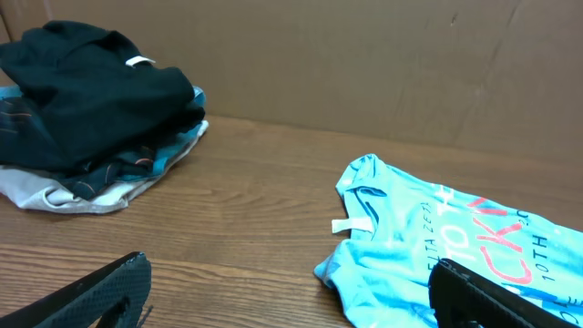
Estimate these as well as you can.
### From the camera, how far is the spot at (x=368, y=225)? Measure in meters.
It's about 0.371 meters away.

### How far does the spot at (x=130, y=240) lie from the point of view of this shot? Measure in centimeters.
Roughly 30.4 centimeters from the viewpoint.

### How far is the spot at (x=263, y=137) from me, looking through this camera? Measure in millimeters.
That's 557 millimeters.

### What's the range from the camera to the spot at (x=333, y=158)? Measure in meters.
Depth: 0.522 meters.

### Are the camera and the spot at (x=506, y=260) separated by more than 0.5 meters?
no

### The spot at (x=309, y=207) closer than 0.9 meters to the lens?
yes

